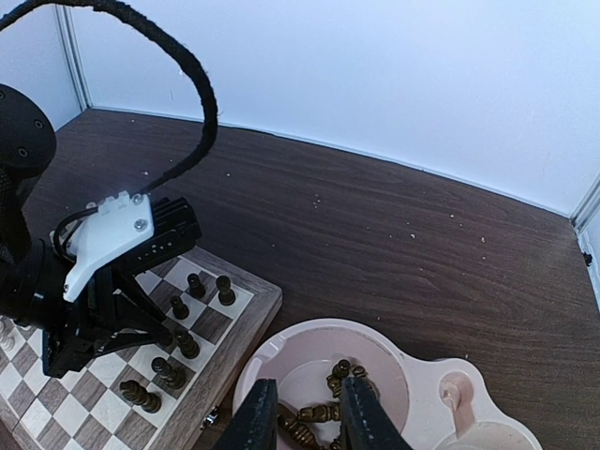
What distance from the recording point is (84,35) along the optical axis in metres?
0.54

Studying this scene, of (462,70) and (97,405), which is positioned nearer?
(97,405)

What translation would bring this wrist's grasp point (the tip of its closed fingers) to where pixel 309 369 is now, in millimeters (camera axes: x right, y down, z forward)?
(3, 81, 180)

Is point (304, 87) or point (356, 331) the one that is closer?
point (356, 331)

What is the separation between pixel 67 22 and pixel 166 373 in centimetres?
80.9

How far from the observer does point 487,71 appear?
15.57 inches

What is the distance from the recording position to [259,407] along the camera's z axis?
73 millimetres

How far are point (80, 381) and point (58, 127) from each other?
0.70 meters

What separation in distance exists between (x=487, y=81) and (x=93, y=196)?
2.102ft

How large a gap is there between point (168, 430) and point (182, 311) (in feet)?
0.36

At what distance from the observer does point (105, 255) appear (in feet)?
0.50

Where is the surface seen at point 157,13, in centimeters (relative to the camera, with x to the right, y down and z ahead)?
(-28.1, -40.2, 47.5)

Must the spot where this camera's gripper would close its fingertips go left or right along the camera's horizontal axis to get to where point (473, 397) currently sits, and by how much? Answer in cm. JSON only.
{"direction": "right", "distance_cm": 14.0}

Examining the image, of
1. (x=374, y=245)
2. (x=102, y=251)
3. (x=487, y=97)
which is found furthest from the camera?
(x=487, y=97)

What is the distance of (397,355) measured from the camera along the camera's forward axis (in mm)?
238

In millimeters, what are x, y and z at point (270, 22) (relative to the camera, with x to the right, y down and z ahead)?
(-56, -326, 448)

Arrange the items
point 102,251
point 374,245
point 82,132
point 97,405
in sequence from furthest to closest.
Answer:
point 82,132
point 374,245
point 97,405
point 102,251

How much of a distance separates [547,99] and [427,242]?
12.67 inches

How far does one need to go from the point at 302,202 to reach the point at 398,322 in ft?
0.68

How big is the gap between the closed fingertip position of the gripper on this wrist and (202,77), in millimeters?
125

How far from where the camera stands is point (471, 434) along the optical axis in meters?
0.20

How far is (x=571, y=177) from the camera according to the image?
0.44 m

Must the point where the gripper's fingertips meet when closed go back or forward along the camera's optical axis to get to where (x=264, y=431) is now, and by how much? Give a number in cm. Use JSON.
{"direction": "back", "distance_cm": 2.5}

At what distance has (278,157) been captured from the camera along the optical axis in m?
0.51

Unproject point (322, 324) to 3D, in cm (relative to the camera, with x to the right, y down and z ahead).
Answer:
(1.5, 8.6, 25.7)

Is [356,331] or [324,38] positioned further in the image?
[324,38]

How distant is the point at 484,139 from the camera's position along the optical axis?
1.533 feet
